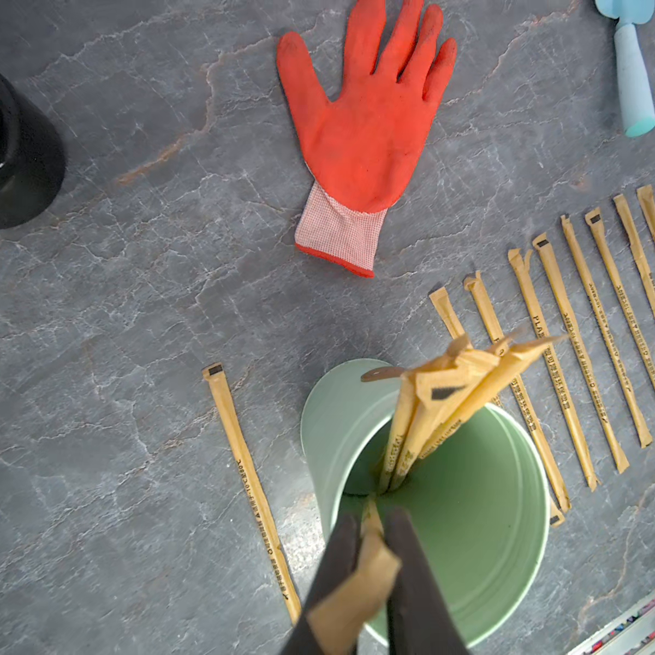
Can you confirm the pale mint-green storage container near (487, 509) lies to the right of the end effector? (Y/N) Answer: Y.
With 100 mm more along my pointing direction, would I still be short of the pale mint-green storage container near (487, 509)? (Y/N) Answer: N.
